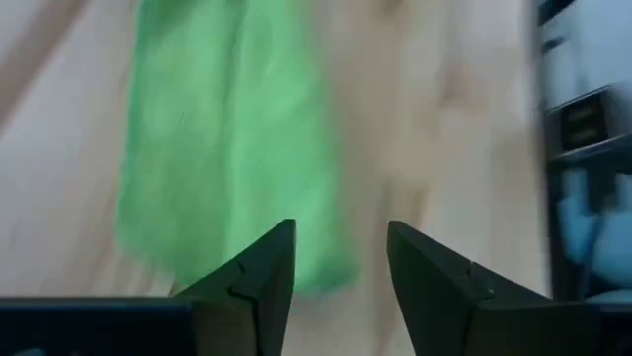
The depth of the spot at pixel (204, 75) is 16.6 cm.
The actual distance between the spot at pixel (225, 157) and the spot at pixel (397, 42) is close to 14.6 cm.
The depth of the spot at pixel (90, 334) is 3.6 cm.
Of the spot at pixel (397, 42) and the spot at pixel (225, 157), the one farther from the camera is the spot at pixel (397, 42).
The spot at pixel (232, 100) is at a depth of 16.8 cm.
